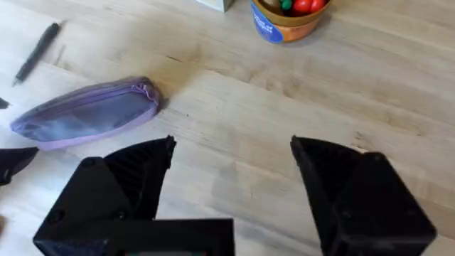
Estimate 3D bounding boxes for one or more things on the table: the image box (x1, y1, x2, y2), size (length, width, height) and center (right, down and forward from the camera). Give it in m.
purple pencil case: [11, 77, 162, 150]; [0.218, 0.060, 0.092]; [-0.219, -0.020, 0.432] m

